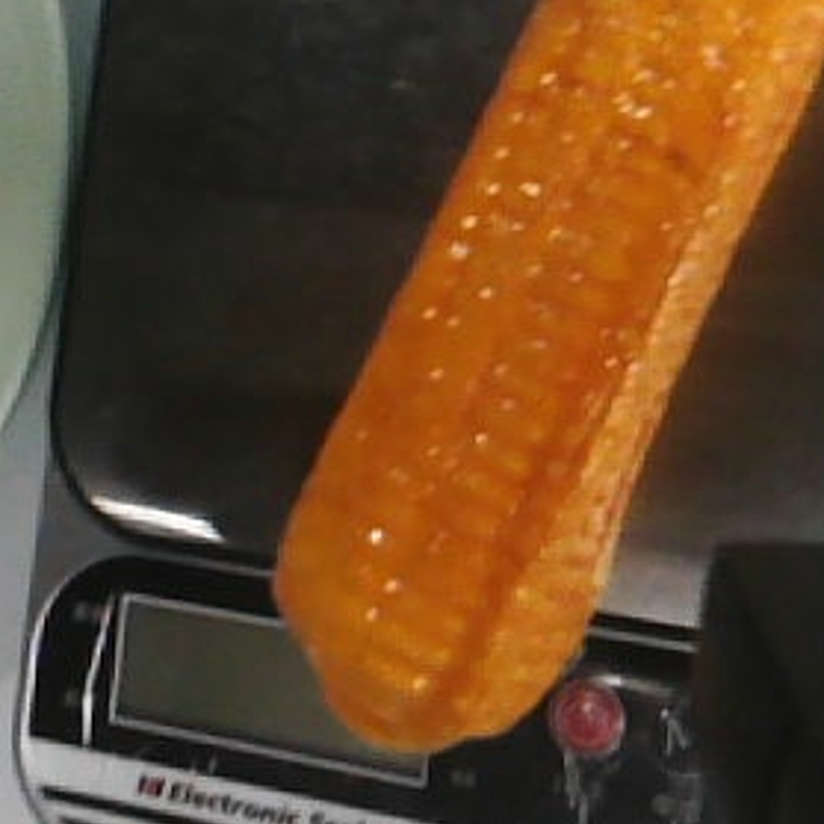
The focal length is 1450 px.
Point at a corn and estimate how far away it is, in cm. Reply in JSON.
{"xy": [450, 538], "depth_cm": 17.7}
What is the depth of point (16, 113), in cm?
26.7
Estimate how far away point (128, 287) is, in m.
0.23
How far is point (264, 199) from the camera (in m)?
0.23
